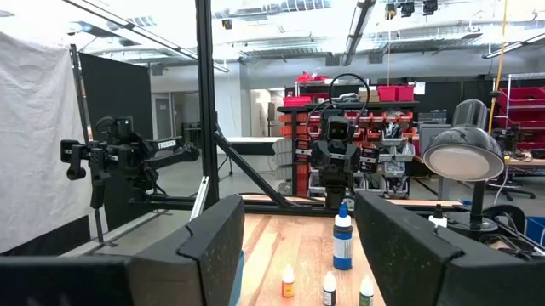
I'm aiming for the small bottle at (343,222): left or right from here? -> right
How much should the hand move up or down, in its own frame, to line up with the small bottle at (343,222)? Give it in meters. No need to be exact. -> down by 0.23
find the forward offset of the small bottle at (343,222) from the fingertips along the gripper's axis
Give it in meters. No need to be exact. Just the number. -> 0.32
